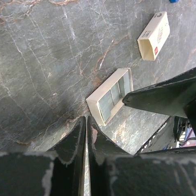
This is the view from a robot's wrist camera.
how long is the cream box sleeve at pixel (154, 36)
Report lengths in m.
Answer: 0.060 m
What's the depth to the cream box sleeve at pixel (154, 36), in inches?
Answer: 7.9 in
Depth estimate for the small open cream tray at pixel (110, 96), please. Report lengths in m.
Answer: 0.163 m
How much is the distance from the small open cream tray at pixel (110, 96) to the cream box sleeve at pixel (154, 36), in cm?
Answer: 9.6 cm
